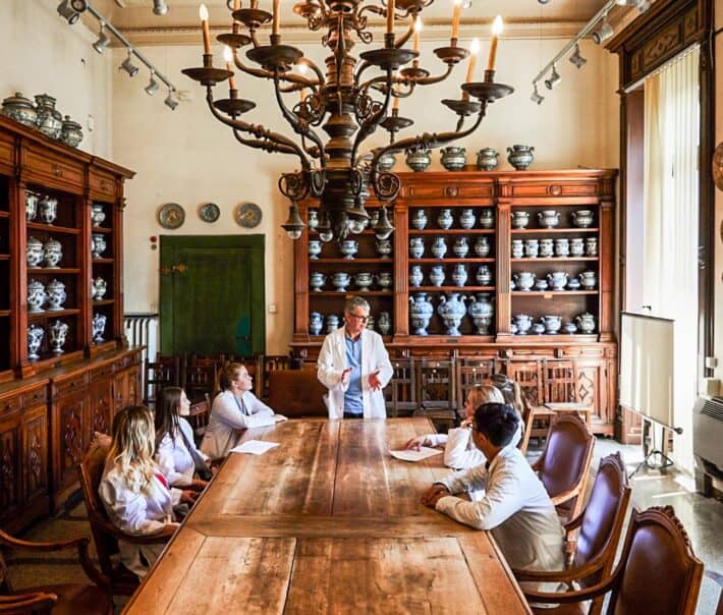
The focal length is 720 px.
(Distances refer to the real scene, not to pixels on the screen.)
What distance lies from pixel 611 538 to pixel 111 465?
1.93 meters

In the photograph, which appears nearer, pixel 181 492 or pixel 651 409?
pixel 181 492

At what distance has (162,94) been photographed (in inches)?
303

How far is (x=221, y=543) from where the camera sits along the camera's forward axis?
91.3 inches

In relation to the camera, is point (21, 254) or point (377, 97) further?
point (377, 97)

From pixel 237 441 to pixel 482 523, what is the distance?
1873mm

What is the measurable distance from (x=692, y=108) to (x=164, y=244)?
517 centimetres

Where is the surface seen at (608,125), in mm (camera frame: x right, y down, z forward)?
(2501, -1841, 7270)

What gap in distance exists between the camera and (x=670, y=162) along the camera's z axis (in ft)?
19.8

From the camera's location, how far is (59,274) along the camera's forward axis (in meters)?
6.00

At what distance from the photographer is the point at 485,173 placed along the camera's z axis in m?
7.03

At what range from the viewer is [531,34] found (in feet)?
24.2

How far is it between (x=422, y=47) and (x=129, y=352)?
4.29m

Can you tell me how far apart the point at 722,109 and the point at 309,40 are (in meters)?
4.23

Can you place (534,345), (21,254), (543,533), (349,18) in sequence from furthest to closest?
(534,345) > (21,254) > (349,18) > (543,533)

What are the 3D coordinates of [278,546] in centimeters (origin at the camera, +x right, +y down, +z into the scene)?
(-27, 76, 229)

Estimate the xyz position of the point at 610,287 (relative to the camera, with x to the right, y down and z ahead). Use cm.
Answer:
(245, -20, 705)

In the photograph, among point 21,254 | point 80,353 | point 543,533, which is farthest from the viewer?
point 80,353

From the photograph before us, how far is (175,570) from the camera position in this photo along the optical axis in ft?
6.91

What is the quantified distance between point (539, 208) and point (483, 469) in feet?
16.5

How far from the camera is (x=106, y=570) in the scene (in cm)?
284

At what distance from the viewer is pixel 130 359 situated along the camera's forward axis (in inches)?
255

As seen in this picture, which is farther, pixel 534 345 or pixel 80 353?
pixel 534 345
